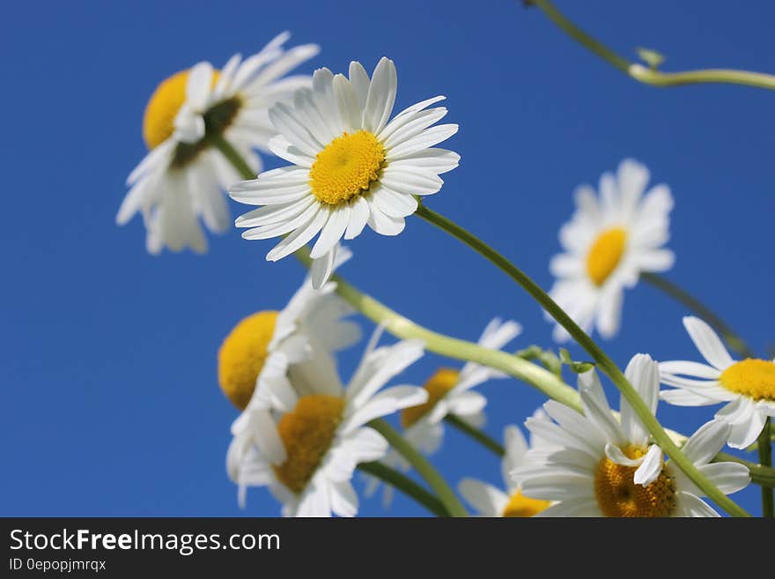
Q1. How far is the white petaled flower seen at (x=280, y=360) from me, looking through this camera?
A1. Approximately 27.5 cm.

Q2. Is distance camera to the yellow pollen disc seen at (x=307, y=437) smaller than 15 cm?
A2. No.

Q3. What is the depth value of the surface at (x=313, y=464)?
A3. Approximately 28.1 cm.

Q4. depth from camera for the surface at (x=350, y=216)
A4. Approximately 21.3 cm.

